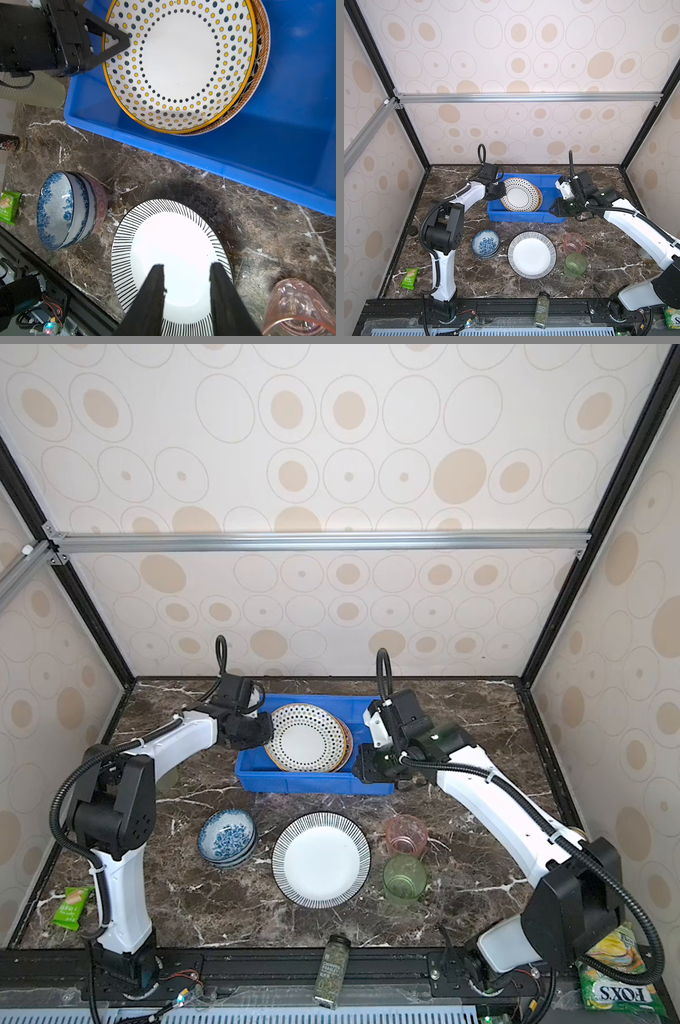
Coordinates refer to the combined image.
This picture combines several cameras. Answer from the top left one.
Estimate the gripper-frame move that brings the fingertips to the blue plastic bin located at (297,146). [millimeters] Use signs: + is right and up and forward.
Answer:
141, 2, 160
How should the jaws travel relative to themselves to get to the pink cup located at (297,308), in millimeters? Use signs: + is right and up and forward.
Answer:
103, -101, 37
Say how far the tool tip is from the striped plate located at (173,247). [millimeters]
Answer:
222
Current distance from fingertips to the brown-rimmed geometric plate located at (263,44), in millimeters?
Answer:
236
In the direction the gripper is pointing, how far off is the dotted plate located at (181,63), in millimeters?
Answer:
241
